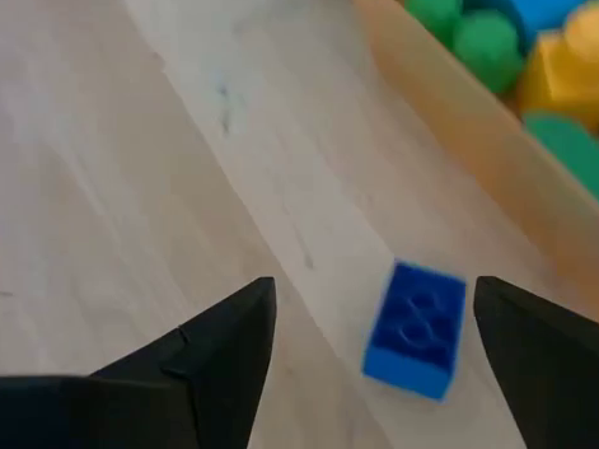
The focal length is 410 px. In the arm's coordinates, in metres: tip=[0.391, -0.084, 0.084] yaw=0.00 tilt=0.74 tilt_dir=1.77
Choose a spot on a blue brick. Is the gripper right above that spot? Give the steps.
Blue brick: at (411, 354)
Going straight down, the gripper lands at: (386, 317)
Gap right in the image: about 0.008 m
Gap up in the image: about -0.014 m
Image right, in the arm's axes = (cos(yaw), sin(yaw)) = (cos(0.00), sin(0.00)) = (1.000, 0.000)
Image up, in the arm's axes = (-sin(yaw), cos(yaw)) = (0.000, 1.000)
Move = gap right * image right + gap up * image up = 0.008 * (1.000, 0.000) + (-0.014) * (0.000, 1.000) = (0.008, -0.014) m
New position = tip + move = (0.391, -0.084) + (0.008, -0.014) = (0.399, -0.098) m
Distance to move = sqrt(0.008^2 + (-0.014)^2) = 0.016 m
Lined up (within 0.02 m)? 0.016 < 0.02, so yes
